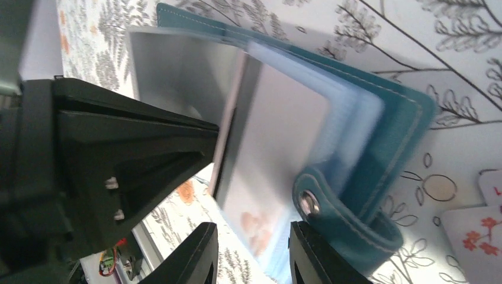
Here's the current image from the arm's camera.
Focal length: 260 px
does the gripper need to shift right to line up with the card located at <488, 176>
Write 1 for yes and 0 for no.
1
